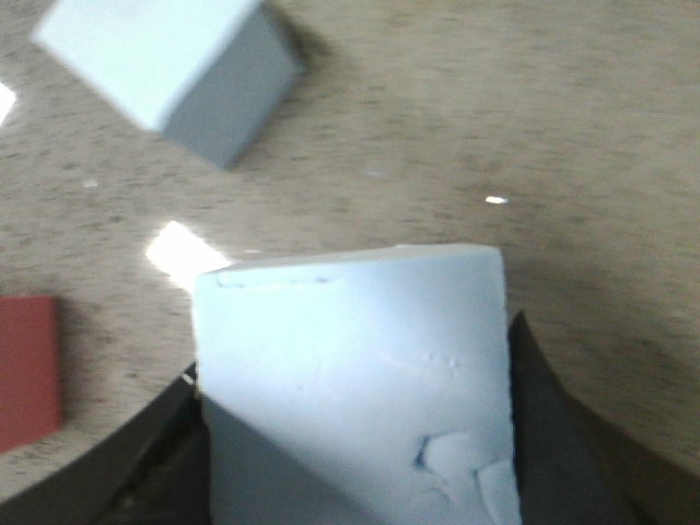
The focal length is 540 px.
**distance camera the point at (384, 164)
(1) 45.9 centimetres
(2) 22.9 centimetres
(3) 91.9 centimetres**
(2) 22.9 centimetres

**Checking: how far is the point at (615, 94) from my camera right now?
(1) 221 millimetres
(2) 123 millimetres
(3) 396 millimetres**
(1) 221 millimetres

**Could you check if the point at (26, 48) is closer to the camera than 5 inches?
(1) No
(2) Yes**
(1) No

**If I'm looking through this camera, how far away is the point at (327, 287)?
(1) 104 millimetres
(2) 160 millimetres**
(1) 104 millimetres

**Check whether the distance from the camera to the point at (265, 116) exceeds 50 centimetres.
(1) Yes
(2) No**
(2) No

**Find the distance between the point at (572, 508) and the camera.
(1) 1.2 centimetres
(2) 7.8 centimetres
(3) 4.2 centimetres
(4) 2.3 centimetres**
(2) 7.8 centimetres

